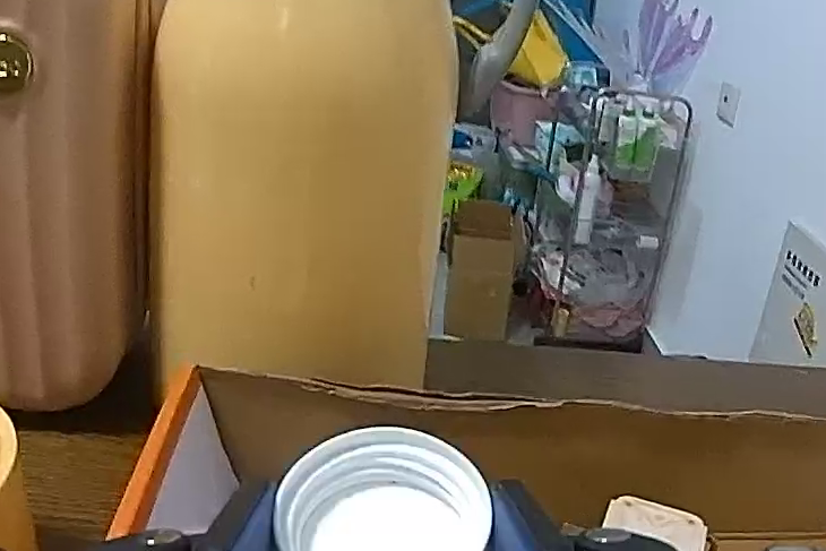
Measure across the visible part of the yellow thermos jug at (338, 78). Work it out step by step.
Actual size ≈ 14.9 cm
Opposite edges: (156, 51), (487, 101)
Size in pixels = √((487 − 156)² + (101 − 51)²) = 335 px
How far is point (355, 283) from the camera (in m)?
0.369
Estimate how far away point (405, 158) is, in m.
0.358
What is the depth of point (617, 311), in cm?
209.7
